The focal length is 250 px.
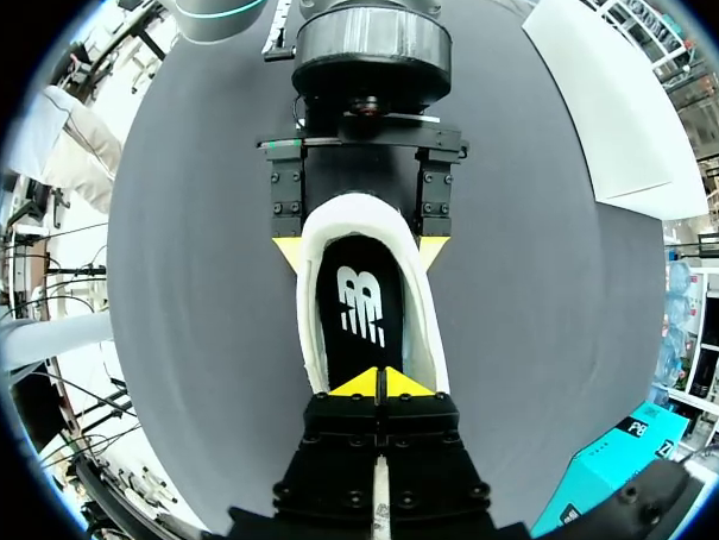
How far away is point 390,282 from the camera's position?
0.562 feet

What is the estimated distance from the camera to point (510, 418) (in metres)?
0.206

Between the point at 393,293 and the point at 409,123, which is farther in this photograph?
the point at 393,293

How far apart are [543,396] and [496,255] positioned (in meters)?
0.185

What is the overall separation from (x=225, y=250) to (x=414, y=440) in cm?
21.8

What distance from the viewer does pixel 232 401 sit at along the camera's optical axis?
209 mm

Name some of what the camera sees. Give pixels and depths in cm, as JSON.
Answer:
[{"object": "insole", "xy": [358, 306], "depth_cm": 17.2}]

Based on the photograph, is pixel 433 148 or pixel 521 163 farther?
pixel 521 163

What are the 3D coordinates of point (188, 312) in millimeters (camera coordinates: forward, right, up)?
(211, -178, -41)

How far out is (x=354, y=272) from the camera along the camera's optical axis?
0.171m

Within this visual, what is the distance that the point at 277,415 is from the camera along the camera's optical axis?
0.209 meters

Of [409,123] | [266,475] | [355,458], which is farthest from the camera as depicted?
[266,475]

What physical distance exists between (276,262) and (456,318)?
0.167m

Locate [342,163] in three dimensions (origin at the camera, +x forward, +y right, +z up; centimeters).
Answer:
(21.2, -1.6, 9.6)

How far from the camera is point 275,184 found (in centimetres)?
14.7

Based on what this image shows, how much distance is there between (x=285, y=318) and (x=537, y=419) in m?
0.311

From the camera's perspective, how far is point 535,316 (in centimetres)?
20.7

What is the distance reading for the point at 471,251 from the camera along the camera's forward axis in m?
0.209
